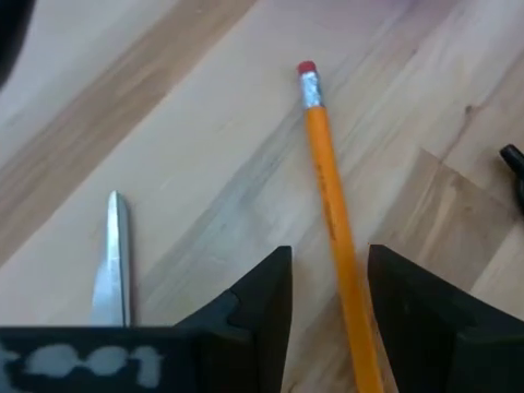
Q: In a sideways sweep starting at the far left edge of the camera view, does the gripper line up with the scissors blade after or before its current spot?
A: Before
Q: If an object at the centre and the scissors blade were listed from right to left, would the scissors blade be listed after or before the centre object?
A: After
